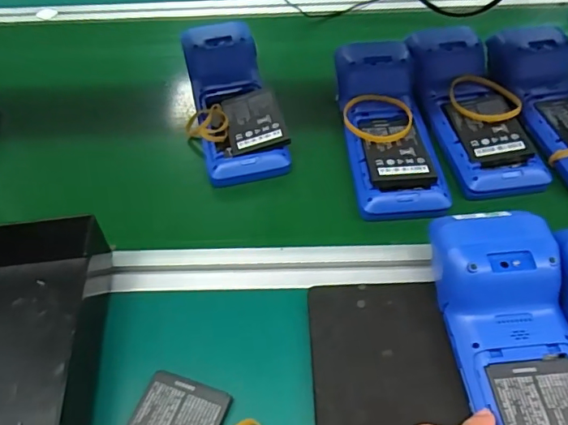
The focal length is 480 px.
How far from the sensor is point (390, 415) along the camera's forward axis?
0.314 m

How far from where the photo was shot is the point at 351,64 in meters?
0.513

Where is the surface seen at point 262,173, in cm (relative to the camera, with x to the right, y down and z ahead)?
(-2.1, -3.8, 46.6)

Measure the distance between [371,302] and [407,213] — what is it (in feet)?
0.332

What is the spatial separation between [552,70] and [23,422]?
57.6cm

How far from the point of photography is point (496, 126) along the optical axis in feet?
1.546

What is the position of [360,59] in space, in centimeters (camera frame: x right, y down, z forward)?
(8.1, -16.1, 50.8)

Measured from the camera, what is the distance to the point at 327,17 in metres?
0.672

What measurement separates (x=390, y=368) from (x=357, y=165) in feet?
0.647

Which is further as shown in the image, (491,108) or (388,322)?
(491,108)

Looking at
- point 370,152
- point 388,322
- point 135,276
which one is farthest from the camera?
point 370,152

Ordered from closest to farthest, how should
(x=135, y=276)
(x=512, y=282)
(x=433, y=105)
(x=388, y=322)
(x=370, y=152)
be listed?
(x=512, y=282) < (x=388, y=322) < (x=135, y=276) < (x=370, y=152) < (x=433, y=105)

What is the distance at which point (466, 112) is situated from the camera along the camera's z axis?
0.489 m

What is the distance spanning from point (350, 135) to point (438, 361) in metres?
0.233

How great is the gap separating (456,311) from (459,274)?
0.028 metres

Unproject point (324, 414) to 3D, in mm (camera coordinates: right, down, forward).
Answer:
(27, 132, 317)

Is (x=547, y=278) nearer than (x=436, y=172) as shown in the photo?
Yes

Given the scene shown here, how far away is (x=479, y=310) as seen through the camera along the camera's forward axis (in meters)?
0.327

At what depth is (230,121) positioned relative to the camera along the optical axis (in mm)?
497

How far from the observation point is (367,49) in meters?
0.542

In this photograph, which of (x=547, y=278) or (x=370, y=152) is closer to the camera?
(x=547, y=278)

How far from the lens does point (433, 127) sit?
49.0 cm

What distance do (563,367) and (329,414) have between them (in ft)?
0.500
